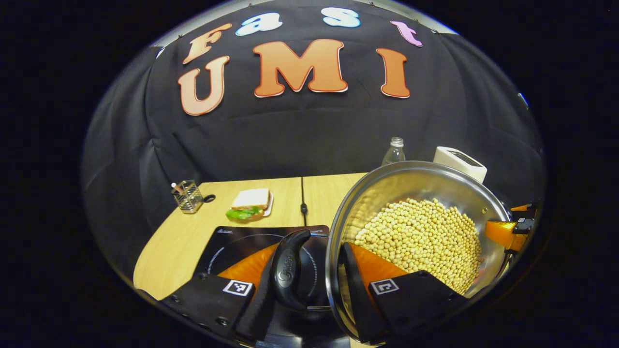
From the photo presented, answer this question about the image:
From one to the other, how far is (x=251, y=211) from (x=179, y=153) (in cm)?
63.3

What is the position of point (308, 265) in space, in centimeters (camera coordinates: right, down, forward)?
(-0.4, 17.3, 23.3)

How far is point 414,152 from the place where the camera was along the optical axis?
2.080 feet

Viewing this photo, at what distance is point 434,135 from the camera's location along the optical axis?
1.910 ft

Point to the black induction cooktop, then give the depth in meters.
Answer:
(232, 241), 0.278 meters

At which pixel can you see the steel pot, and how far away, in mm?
[416, 193], 200 mm

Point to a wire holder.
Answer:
(188, 195)

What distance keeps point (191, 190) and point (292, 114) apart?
0.501 m

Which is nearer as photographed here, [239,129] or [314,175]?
[239,129]

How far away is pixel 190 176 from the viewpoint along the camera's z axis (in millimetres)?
690

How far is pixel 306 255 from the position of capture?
25.6 cm

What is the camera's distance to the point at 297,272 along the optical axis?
0.302 feet

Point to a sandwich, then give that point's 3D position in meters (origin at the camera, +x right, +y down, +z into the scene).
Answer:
(249, 203), at (-0.174, 0.085, 0.422)

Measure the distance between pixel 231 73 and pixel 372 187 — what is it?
2.205 feet

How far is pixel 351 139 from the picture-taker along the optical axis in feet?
1.947

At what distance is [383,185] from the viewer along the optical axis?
18.5 centimetres

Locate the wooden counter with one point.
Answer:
(164,251)

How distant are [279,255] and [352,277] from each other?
0.057 metres

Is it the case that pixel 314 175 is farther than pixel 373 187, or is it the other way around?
pixel 314 175

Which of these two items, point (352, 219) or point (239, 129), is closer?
point (352, 219)

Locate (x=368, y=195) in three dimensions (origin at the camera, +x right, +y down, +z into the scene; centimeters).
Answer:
(6.9, 2.4, 17.8)

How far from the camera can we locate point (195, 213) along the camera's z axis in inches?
16.94
